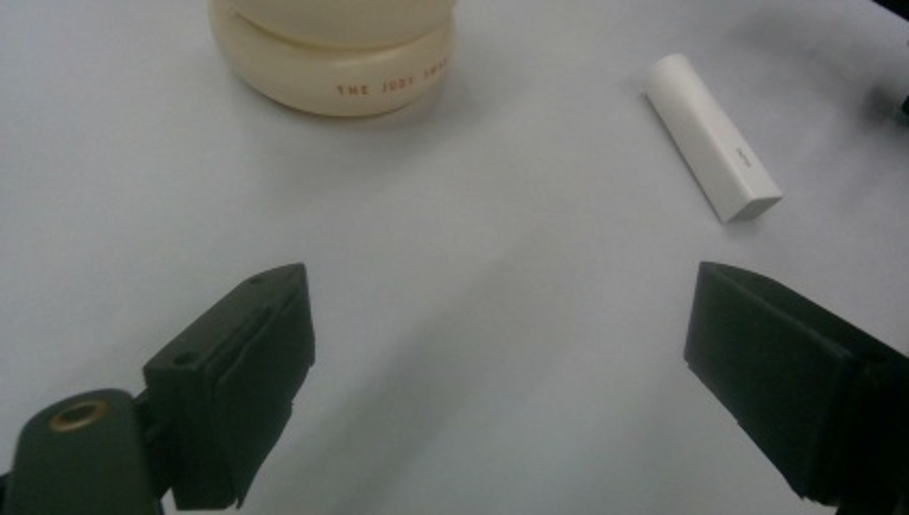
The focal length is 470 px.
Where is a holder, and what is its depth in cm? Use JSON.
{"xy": [333, 54], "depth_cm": 16.9}
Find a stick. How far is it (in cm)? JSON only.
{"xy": [712, 136], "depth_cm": 21.0}
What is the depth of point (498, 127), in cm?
21.4
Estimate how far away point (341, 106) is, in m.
0.183
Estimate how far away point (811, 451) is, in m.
0.066
